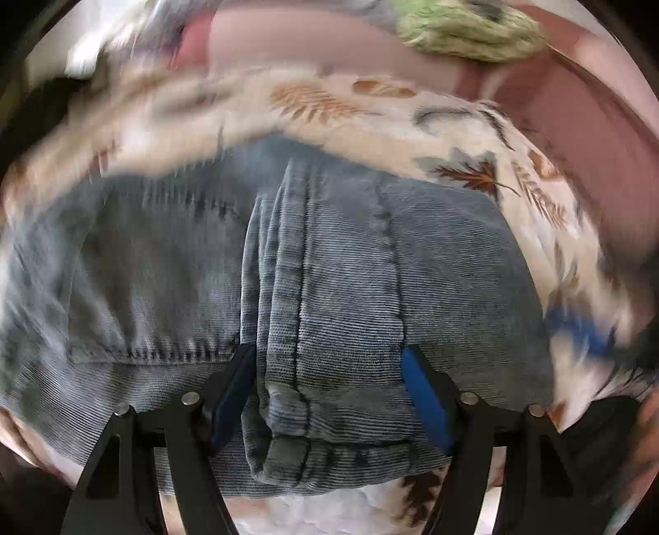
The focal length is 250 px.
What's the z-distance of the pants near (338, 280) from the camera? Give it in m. 0.110m.
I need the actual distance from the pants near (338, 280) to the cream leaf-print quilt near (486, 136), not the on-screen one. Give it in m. 0.346m.
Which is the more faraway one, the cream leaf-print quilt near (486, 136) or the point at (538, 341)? The cream leaf-print quilt near (486, 136).
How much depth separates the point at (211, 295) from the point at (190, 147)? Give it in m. 0.069m.
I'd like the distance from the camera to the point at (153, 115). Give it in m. 0.207m.
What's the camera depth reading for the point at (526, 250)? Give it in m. 0.174m.
